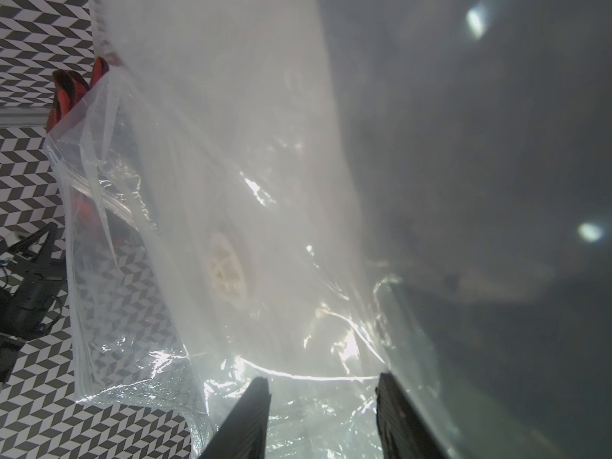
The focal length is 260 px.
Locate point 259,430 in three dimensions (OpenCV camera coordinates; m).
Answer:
(-0.014, 0.058, 0.078)

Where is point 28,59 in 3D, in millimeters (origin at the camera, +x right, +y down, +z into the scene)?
(-461, -264, 400)

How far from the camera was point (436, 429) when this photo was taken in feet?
0.524

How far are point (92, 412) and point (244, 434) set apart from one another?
0.849 meters

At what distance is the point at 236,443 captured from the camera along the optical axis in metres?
0.060

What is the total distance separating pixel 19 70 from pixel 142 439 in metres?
0.858

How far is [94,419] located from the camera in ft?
2.018

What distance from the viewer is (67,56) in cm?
40.9

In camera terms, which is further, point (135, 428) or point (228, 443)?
point (135, 428)

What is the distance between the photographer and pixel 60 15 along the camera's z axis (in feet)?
1.121

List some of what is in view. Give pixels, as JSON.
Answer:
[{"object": "vacuum bag", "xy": [240, 190]}]

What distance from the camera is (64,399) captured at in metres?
0.575

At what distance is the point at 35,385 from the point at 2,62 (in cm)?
61.0

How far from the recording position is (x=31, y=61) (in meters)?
0.405

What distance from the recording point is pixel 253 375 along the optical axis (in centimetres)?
20.2

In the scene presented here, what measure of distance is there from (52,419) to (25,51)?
715mm

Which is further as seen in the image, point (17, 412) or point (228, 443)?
point (17, 412)
